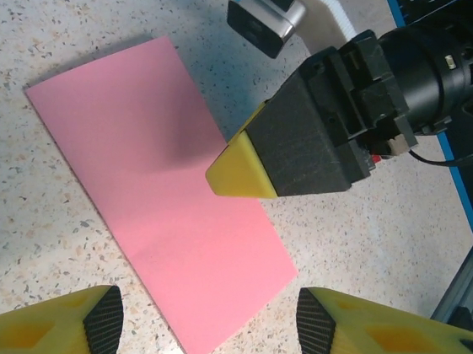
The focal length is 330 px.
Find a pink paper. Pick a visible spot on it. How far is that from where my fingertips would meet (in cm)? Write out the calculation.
Where the fingertips would meet: pixel (209, 303), depth ≈ 9.3 cm
Pink paper: pixel (129, 120), depth ≈ 21.3 cm
Forward = object depth - fingertip depth = 21.3 - 9.3 = 12.0 cm
Right of the fingertips ≈ -5.0 cm
Down from the fingertips ≈ -7.5 cm
Straight-line distance = √(forward² + right² + down²) = √(12.0² + (-5.0)² + (-7.5)²) = 15.0 cm
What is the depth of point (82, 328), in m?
0.068
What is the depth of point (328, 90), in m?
0.154
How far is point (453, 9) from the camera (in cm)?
17.8
